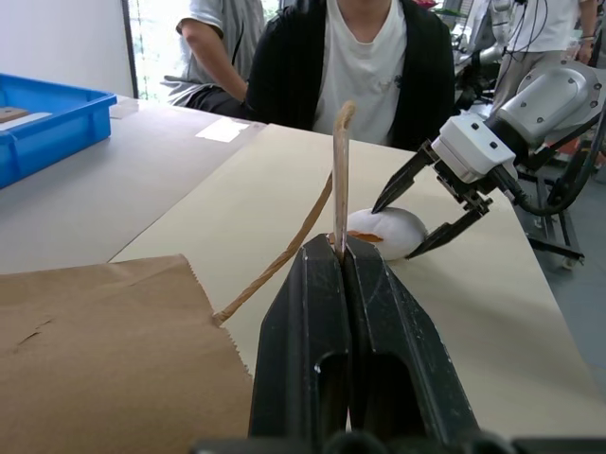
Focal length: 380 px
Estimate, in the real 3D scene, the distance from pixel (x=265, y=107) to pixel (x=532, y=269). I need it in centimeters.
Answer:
around 72.2 cm
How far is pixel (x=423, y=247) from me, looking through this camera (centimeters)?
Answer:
around 33.8 cm
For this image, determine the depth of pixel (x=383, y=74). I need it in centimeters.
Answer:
around 87.1 cm
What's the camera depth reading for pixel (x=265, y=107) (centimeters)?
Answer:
around 92.2 cm
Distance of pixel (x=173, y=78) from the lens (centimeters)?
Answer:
around 138.0 cm
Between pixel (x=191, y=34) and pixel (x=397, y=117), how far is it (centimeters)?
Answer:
around 67.6 cm
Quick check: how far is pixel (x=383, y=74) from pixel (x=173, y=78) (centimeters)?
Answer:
around 86.2 cm
